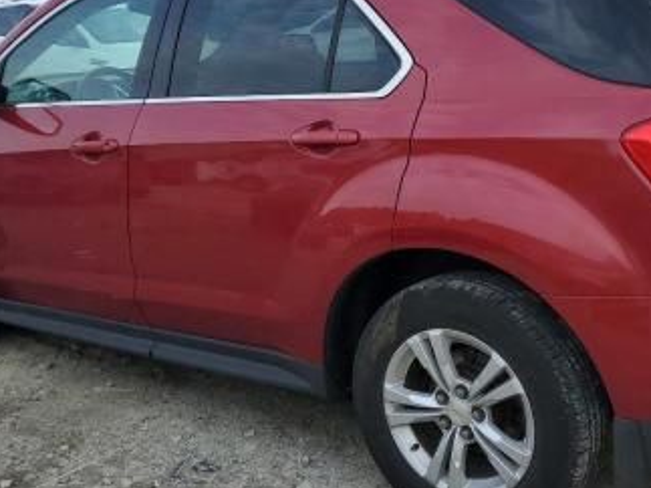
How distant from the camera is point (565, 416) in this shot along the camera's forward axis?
264 centimetres

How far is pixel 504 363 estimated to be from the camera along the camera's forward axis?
274 cm

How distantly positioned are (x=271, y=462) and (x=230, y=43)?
146 centimetres

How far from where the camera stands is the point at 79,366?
4.45 m

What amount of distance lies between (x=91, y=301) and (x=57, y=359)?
782 millimetres

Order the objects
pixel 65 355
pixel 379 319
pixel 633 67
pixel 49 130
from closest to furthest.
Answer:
1. pixel 633 67
2. pixel 379 319
3. pixel 49 130
4. pixel 65 355

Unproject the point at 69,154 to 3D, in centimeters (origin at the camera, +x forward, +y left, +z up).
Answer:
(374, 96, 34)

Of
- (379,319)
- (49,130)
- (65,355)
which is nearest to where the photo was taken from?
(379,319)

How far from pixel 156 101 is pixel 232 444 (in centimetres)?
126

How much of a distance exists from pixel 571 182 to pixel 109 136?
1787 millimetres

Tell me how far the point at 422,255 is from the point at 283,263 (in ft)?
1.54

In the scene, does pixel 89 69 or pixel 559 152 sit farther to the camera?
pixel 89 69

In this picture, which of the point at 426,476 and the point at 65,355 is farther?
the point at 65,355

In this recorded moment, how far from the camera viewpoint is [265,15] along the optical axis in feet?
10.7

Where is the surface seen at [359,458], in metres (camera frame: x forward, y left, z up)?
(3.52, -0.12, -0.75)

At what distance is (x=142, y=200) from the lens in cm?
352

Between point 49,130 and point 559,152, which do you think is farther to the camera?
point 49,130

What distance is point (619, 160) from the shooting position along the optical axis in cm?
243

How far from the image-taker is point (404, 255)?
299cm

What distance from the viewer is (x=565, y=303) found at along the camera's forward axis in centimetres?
257

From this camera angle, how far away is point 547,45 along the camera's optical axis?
103 inches

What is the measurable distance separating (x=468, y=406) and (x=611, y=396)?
0.44 meters

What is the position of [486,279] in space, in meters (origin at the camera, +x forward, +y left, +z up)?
(2.78, -0.45, -0.10)
